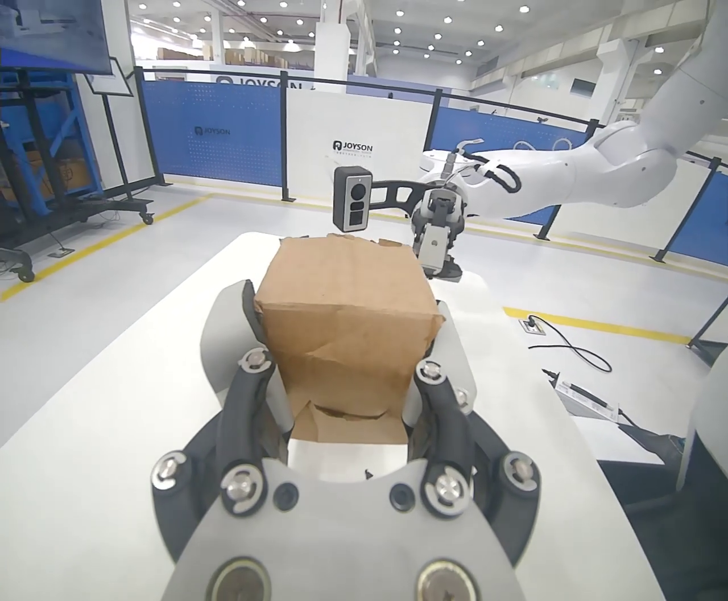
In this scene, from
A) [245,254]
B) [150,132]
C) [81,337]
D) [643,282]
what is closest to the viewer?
[245,254]

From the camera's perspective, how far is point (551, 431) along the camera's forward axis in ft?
1.047

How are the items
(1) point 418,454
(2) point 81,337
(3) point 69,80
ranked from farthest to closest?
(3) point 69,80
(2) point 81,337
(1) point 418,454

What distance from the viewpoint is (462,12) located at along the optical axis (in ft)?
14.056

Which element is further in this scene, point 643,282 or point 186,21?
point 186,21

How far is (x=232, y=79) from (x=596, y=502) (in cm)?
362.0

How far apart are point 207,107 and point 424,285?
11.540 feet

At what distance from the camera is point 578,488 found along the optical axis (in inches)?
10.33

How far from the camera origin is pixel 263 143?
277.9 cm

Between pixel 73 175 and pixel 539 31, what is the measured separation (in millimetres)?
6948

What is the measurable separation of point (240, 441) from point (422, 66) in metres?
7.122

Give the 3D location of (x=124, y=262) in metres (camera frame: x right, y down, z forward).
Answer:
(-1.392, -0.272, 1.638)

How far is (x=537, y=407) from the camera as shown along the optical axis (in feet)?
1.139

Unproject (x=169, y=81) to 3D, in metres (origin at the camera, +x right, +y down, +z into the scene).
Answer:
(-1.773, -2.231, 2.523)

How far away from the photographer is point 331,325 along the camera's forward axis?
0.097 meters

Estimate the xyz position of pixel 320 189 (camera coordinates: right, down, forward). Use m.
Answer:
(-0.303, -1.289, 3.014)

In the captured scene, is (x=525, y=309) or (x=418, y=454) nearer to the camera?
(x=418, y=454)

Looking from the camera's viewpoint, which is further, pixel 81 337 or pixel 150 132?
pixel 150 132

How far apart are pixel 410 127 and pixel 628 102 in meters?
4.415

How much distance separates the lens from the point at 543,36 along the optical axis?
13.750 feet

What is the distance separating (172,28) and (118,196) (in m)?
2.886

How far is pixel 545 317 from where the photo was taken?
1.676 meters

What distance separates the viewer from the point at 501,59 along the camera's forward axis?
4857mm
